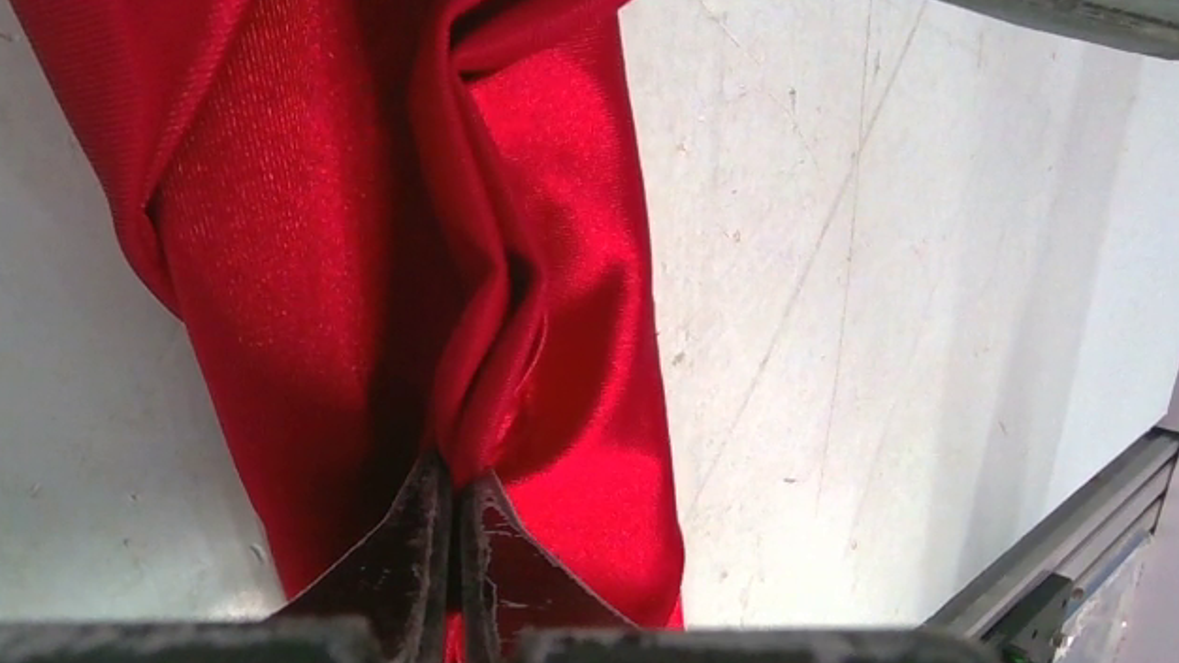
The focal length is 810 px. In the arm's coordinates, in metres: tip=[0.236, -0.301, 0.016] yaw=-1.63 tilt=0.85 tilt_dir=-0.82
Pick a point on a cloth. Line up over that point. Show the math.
Cloth: at (339, 91)
Going straight down, the gripper lands at: (433, 467)
Offset right in the picture ≈ -0.020 m
Offset up in the picture ≈ 0.068 m
Picture right, in the arm's axes = (cos(yaw), sin(yaw)) = (cos(-1.63), sin(-1.63)) = (-0.059, -0.998)
Picture up, in the arm's axes = (-sin(yaw), cos(yaw)) = (0.998, -0.059)
Move = offset right × picture right + offset up × picture up = -0.020 × (-0.059, -0.998) + 0.068 × (0.998, -0.059) = (0.069, 0.016) m
Goal = tip + move = (0.236, -0.301) + (0.069, 0.016) = (0.305, -0.285) m
Distance to move = √(0.069² + 0.016²) = 0.071 m
Lined up before moving (within 0.02 m)? 0.071 ≥ 0.02, so no
